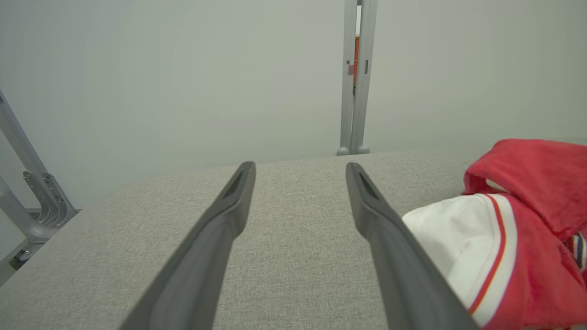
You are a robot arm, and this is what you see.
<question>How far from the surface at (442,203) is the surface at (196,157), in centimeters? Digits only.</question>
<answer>67.7</answer>
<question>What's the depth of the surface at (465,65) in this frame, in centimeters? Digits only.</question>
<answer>61.1</answer>
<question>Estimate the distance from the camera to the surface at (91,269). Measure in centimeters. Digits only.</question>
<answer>23.7</answer>
